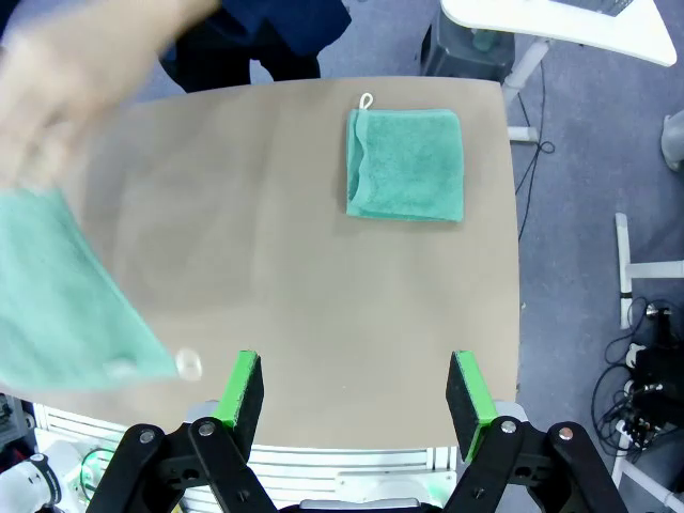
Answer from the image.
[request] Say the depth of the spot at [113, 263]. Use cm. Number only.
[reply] 60.3
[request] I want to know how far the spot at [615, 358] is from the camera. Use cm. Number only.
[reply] 138.1
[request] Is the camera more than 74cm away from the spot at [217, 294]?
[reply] no
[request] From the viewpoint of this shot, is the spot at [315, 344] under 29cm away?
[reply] no
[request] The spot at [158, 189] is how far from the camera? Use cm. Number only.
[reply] 60.3
